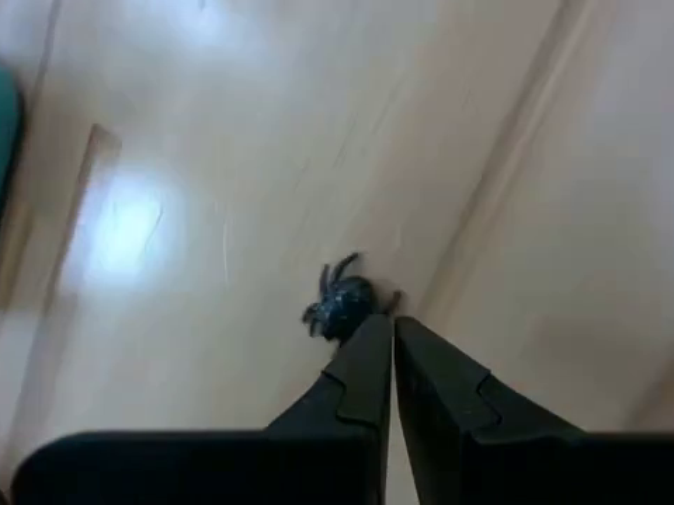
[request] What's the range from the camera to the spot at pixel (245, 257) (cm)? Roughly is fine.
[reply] 16 cm
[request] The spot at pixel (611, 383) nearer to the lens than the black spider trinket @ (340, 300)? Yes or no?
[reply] yes
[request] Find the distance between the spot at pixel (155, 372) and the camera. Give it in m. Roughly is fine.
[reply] 0.18 m
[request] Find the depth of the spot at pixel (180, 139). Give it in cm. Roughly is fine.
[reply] 17 cm
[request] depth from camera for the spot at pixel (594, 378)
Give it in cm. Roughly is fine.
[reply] 11 cm
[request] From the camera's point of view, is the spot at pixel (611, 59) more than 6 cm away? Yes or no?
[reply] yes
